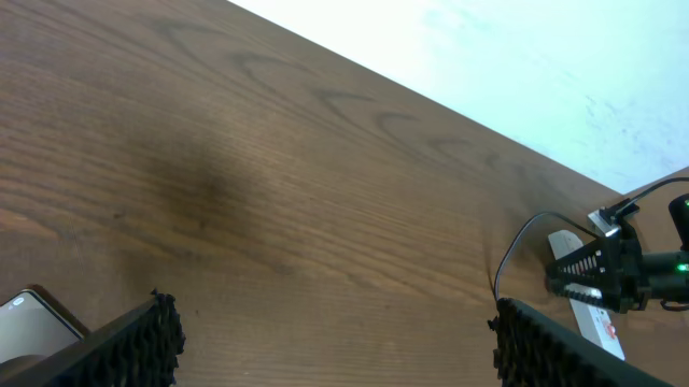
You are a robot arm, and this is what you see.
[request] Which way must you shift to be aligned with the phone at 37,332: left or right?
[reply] left
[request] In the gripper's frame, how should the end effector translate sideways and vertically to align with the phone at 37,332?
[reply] left: 18.9 cm, then down: 9.7 cm
